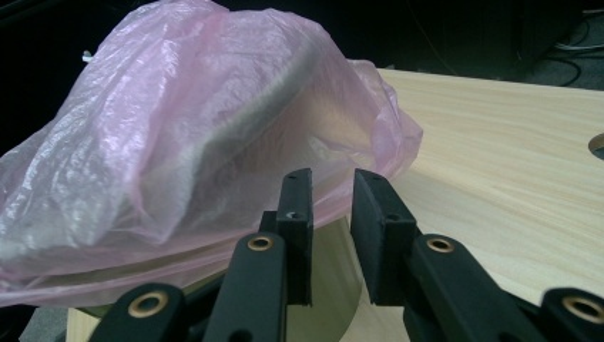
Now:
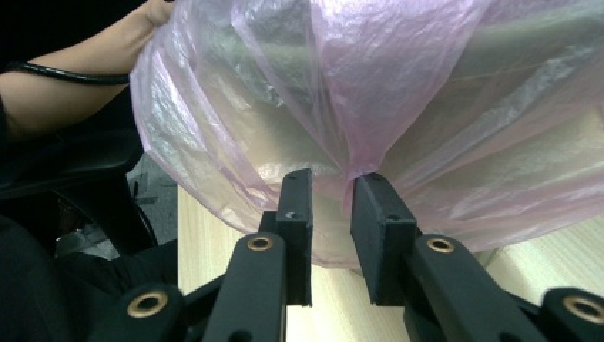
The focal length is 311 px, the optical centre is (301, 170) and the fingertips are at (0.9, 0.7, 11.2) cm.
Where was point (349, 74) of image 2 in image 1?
[39, 249]
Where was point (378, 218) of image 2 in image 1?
out of view
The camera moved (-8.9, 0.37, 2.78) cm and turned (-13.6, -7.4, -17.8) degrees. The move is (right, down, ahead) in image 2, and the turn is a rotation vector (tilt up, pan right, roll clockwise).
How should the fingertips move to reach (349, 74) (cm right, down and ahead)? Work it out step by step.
Match in image 1: (39, 249)
Lens distortion: small
Corrected for the turn = (39, 249) rotated by (13.6, 7.4, 17.8) degrees = (102, 101)
Disparity in x = 102 - 349 = -247 px
Pixels from centre = 102 - 301 = -199 px
Depth = (focal length * move right - pixels from centre * move ahead) / disparity = (311 * (-8.9) - (-199) * 2.78) / (-247) = (-2767.9 - (-553.22)) / (-247) = -2214.68 / (-247) = 9.0 cm
Right of the camera = (x - centre x) * depth / focal length = (349 - 301) * 9.0 / 311 = 1.4 cm
Down from the camera = (y - centre y) * depth / focal length = (74 - 170) * 9.0 / 311 = -2.8 cm
Offset = (right, down, depth) - fingertips = (1.4, -2.8, 9.0) - (0.9, 0.7, 11.2) = (0.5, -3.5, -2.2) cm
Between the fingers? no
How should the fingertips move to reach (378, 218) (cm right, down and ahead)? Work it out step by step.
Match in image 1: out of view, so can't triangulate
Depth: about 7.9 cm
Right of the camera = (x - centre x) * depth / focal length = (378 - 301) * 7.9 / 311 = 2.0 cm
Down from the camera = (y - centre y) * depth / focal length = (218 - 170) * 7.9 / 311 = 1.2 cm
Offset = (right, down, depth) - fingertips = (2.0, 1.2, 7.9) - (0.9, 0.7, 11.2) = (1.1, 0.5, -3.3) cm
Between the fingers? maybe
